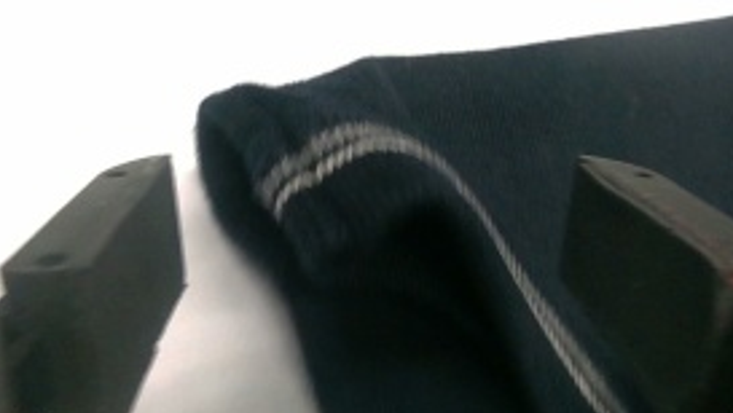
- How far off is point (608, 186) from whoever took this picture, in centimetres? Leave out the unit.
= 9.8
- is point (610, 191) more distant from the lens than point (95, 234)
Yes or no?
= yes
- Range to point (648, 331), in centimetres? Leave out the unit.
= 8.6
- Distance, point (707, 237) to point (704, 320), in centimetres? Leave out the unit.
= 1.2
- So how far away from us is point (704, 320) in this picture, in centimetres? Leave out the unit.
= 7.6
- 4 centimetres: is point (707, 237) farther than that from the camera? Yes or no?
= yes
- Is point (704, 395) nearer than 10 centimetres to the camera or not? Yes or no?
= yes
